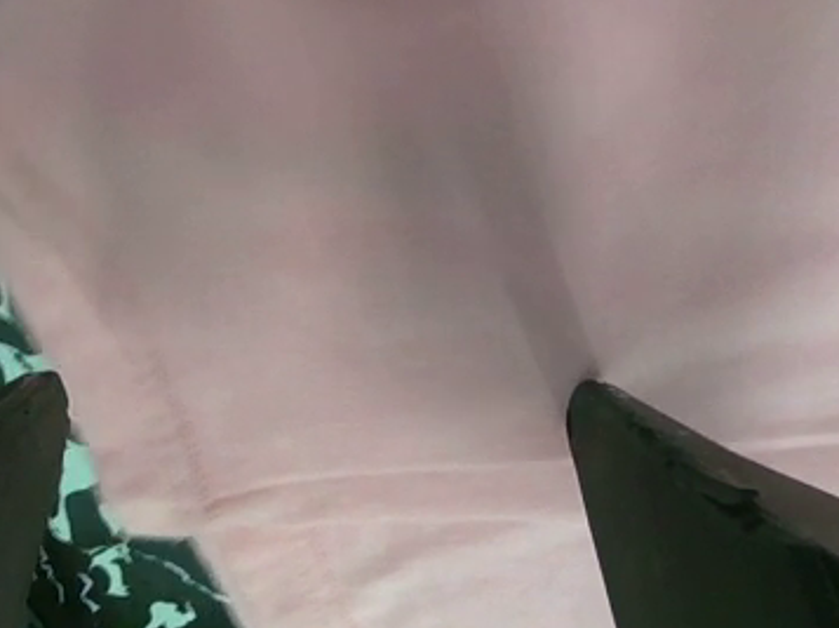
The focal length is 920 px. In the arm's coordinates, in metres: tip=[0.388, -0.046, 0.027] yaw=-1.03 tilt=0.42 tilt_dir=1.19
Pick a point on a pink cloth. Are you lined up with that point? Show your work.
Pink cloth: pixel (649, 71)
Going straight down, the gripper lands at: (331, 366)
Offset right in the picture ≈ 0.042 m
Offset up in the picture ≈ 0.056 m
Picture right, in the arm's axes = (cos(yaw), sin(yaw)) = (cos(-1.03), sin(-1.03)) = (0.515, -0.857)
Picture up, in the arm's axes = (-sin(yaw), cos(yaw)) = (0.857, 0.515)
Move = offset right × picture right + offset up × picture up = 0.042 × (0.515, -0.857) + 0.056 × (0.857, 0.515) = (0.070, -0.007) m
New position = tip + move = (0.388, -0.046) + (0.070, -0.007) = (0.458, -0.053) m
Distance to move = √(0.070² + (-0.007)²) = 0.070 m
Lined up (within 0.02 m)? 0.070 ≥ 0.02, so no
